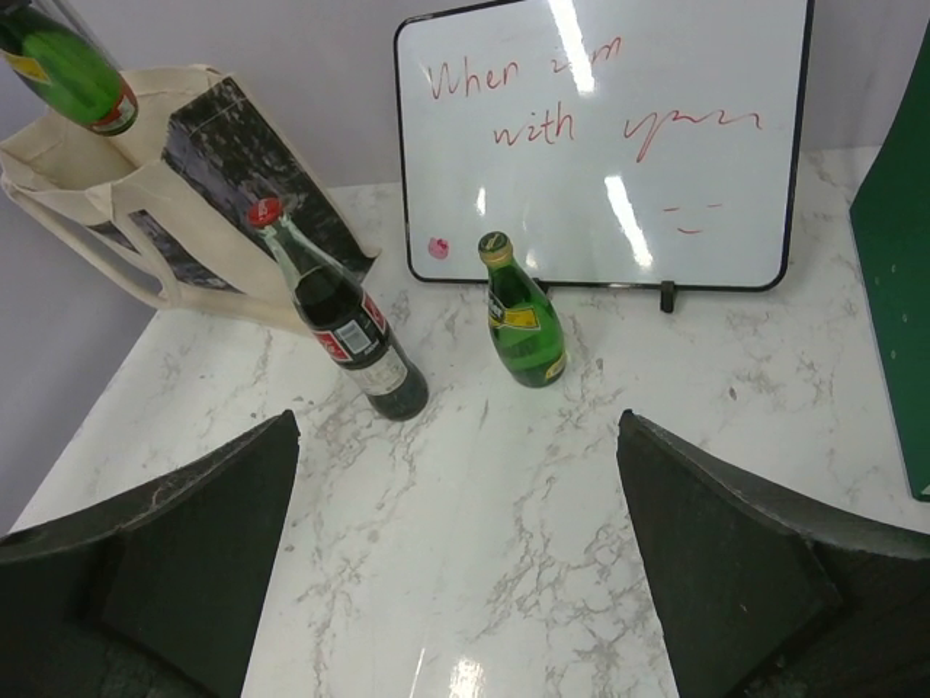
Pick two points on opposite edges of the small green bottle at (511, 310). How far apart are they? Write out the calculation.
Real size ~ 5.5 cm
Edge pixels: (489, 318), (546, 299)
Apparent size = sqrt((546 - 489)**2 + (318 - 299)**2) = 60 px
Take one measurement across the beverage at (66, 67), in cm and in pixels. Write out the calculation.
Real size ~ 6.1 cm
Edge pixels: (40, 98), (87, 44)
Apparent size = sqrt((87 - 40)**2 + (98 - 44)**2) = 72 px
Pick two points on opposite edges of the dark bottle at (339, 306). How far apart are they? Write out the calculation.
Real size ~ 5.5 cm
Edge pixels: (311, 327), (362, 289)
Apparent size = sqrt((362 - 311)**2 + (327 - 289)**2) = 64 px
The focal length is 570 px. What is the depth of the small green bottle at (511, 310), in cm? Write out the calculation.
Depth = focal length * real size / apparent size = 570 * 5.5 / 60 = 52.2 cm
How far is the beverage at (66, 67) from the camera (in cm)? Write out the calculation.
Depth = focal length * real size / apparent size = 570 * 6.1 / 72 = 48.3 cm
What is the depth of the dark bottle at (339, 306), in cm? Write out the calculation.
Depth = focal length * real size / apparent size = 570 * 5.5 / 64 = 49.0 cm
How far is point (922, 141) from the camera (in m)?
0.439
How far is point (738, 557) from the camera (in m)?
0.082
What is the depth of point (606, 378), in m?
0.577
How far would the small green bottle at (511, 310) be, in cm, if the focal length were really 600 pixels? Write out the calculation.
Depth = focal length * real size / apparent size = 600 * 5.5 / 60 = 55.0 cm
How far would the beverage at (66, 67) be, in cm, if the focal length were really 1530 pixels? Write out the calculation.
Depth = focal length * real size / apparent size = 1530 * 6.1 / 72 = 129.6 cm
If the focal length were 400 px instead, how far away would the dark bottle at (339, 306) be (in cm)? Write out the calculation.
Depth = focal length * real size / apparent size = 400 * 5.5 / 64 = 34.4 cm
